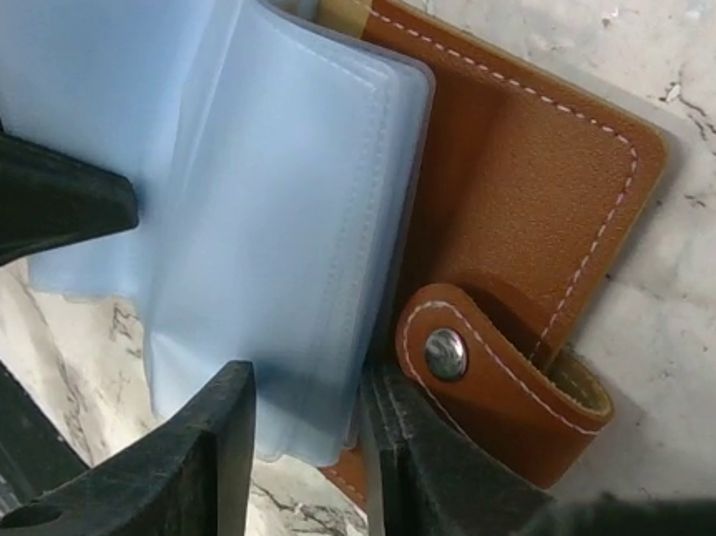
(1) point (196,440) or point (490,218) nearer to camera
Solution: Point (196,440)
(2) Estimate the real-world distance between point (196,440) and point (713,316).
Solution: 8cm
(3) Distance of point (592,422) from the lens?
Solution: 11cm
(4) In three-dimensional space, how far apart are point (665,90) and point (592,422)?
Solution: 5cm
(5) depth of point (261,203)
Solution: 13cm
